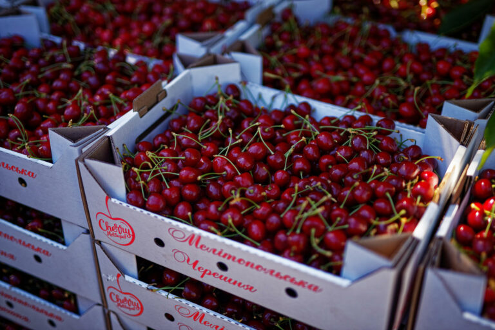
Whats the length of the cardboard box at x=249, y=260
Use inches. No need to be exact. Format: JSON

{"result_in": 14}

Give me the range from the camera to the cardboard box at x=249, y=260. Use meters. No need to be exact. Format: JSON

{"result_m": 0.65}

